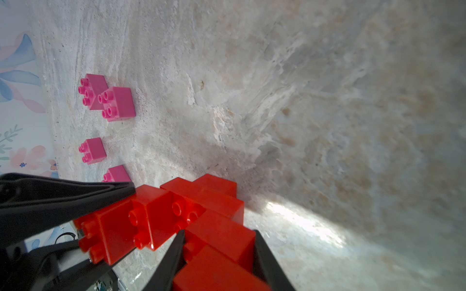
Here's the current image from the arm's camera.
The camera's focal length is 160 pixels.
Give me the side offset to the square pink studded plastic brick at pixel <115, 98>, measured from the fingertips. In millimetres, please. Number only. Use signs: + is right.
Answer: -117
Find the left/right offset of the pink lego brick at pixel <93, 149> relative to the tips of the gripper. In millimetres, please. Number only. Positive means right.
Answer: -202
What's the z-distance of the square pink studded plastic brick at pixel <115, 98> from the camera in millimetres? Number only.
Answer: 176
